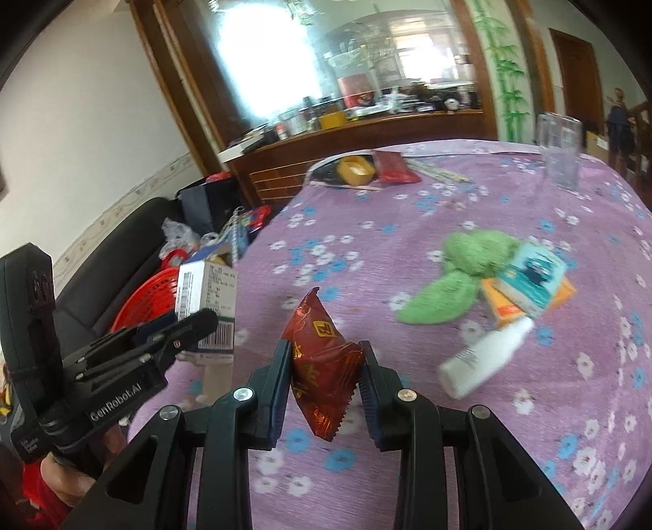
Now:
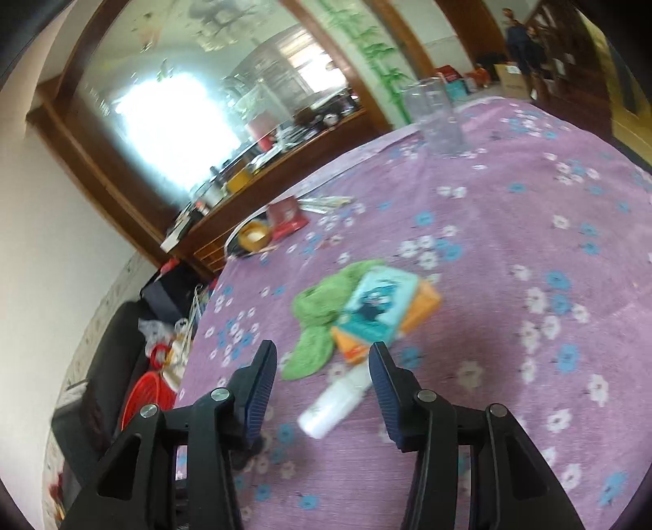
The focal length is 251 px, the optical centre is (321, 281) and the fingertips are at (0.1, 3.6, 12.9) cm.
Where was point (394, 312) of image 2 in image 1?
[553, 285]
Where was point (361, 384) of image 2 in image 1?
[512, 346]
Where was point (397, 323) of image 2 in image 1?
[553, 296]
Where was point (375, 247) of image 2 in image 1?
[500, 228]
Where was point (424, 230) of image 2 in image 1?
[546, 235]
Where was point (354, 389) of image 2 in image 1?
[505, 350]
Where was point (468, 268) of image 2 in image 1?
[582, 281]
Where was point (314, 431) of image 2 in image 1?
[461, 386]
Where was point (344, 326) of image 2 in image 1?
[511, 281]
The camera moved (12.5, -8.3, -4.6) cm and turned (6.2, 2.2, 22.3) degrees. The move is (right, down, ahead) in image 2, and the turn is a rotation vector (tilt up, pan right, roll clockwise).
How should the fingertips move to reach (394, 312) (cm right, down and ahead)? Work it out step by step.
In image 1: (553, 285)
Lens distortion: too large to triangulate
Depth: about 20.4 cm
Right of the camera: about 6.2 cm
Down from the camera: about 2.6 cm
From the fingertips = (right, down, depth) - fingertips = (6.2, 2.6, 20.4) - (0.1, 3.6, 12.9) = (6.1, -1.0, 7.5) cm
Would the fingertips close on that exact spot? no
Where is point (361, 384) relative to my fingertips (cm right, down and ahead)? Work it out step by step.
In image 1: (512, 346)
Lens distortion: too large to triangulate
Depth: about 20.5 cm
Right of the camera: about 3.5 cm
Down from the camera: about 9.0 cm
From the fingertips = (right, down, depth) - fingertips = (3.5, 9.0, 20.5) - (0.1, 3.6, 12.9) = (3.4, 5.4, 7.6) cm
Would the fingertips close on that exact spot? no
